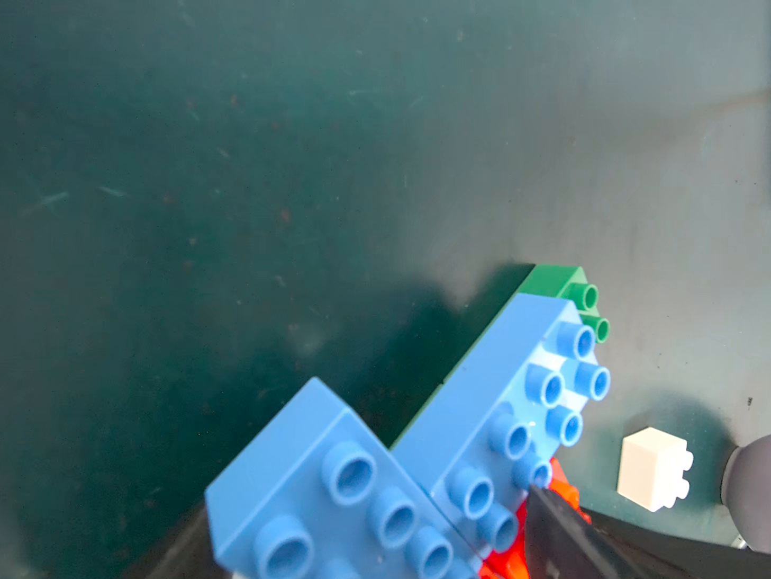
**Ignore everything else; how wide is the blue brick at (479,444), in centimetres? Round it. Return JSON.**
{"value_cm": 4}

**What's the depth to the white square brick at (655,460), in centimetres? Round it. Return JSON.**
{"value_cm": 19}

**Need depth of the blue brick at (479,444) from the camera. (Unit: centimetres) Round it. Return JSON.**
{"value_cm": 9}

